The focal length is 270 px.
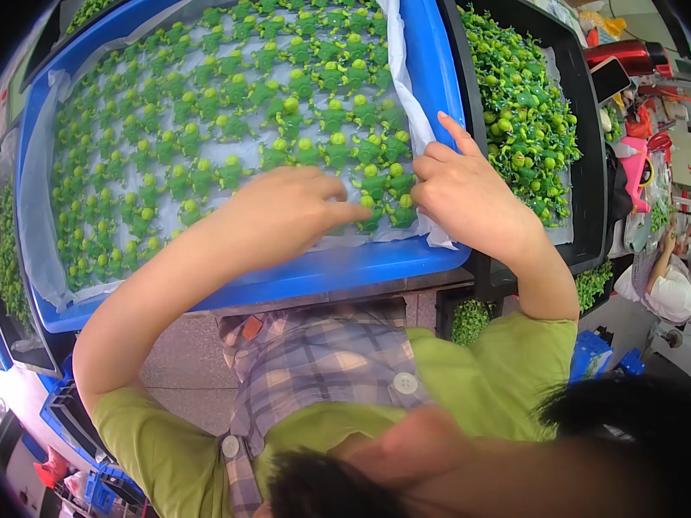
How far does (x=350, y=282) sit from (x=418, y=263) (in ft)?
0.22

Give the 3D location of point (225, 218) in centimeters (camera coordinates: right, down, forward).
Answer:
(-8.1, -2.8, 16.6)

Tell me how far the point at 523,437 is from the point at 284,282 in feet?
0.84

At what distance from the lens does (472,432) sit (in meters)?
0.18

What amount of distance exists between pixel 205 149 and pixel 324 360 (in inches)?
10.67

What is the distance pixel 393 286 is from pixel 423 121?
212mm

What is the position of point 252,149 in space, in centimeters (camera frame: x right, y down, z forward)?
(-10.6, -12.5, 27.1)

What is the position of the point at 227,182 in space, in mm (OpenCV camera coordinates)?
(-126, -83, 257)

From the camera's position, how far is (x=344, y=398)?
0.647ft

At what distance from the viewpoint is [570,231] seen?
1.182ft

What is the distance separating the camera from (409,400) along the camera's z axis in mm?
212

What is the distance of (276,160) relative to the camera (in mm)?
263

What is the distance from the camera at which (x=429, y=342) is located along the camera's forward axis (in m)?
0.30

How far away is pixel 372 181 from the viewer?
0.938ft

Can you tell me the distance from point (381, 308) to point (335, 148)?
0.882ft

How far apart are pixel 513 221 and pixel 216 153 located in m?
0.31

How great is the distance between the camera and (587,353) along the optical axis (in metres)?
1.26

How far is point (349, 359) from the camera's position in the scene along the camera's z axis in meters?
0.25
